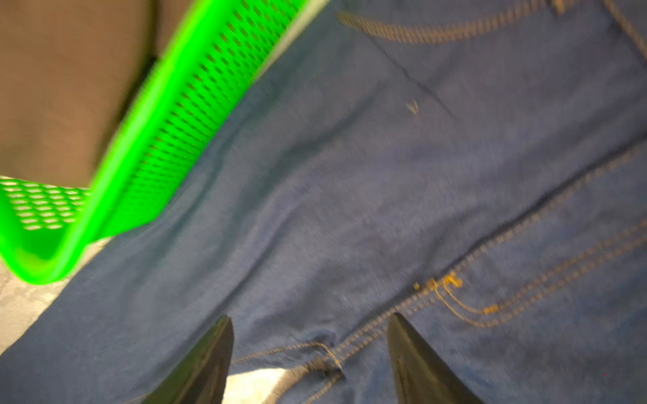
The range from the camera to point column 550, row 100 is 6 inches.
From the look of it, point column 331, row 187 is 8 inches from the camera.
The picture puts point column 176, row 52 at a depth of 5 inches.
